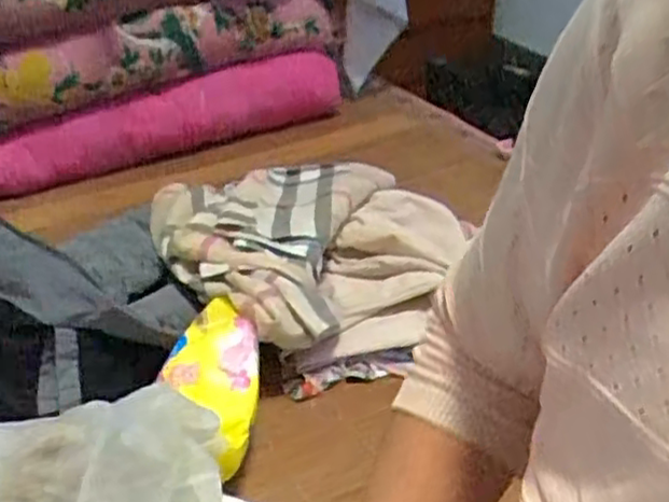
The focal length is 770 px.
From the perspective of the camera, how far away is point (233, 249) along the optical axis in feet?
2.585

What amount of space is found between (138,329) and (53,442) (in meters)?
0.183

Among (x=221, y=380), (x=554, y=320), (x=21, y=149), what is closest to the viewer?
(x=554, y=320)

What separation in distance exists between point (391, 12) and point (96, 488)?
3.483 ft

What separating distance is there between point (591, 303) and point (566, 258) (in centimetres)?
2.3

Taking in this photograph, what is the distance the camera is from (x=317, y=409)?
77.4 centimetres

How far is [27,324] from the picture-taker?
72.4 centimetres

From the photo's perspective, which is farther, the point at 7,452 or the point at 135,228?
the point at 135,228

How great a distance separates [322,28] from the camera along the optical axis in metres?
1.285

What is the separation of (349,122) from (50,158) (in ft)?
1.629

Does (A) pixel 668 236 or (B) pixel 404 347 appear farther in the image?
(B) pixel 404 347

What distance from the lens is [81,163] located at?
4.036 ft

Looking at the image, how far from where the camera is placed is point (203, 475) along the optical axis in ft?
1.757

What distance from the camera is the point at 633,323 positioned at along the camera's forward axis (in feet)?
0.783

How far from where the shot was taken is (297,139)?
4.256 feet

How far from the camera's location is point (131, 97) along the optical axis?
116.4 centimetres

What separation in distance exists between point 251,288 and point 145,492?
0.264 m

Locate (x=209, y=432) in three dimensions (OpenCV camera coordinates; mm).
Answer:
(-93, 135, 570)

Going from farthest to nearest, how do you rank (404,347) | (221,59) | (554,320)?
(221,59) > (404,347) > (554,320)

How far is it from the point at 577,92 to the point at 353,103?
3.791 feet

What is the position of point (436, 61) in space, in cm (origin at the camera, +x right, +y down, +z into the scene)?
(30.1, -55.8, 227.7)

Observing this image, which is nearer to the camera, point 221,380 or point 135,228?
point 221,380

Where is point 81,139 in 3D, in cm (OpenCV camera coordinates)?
(-38.7, -17.0, 116.2)
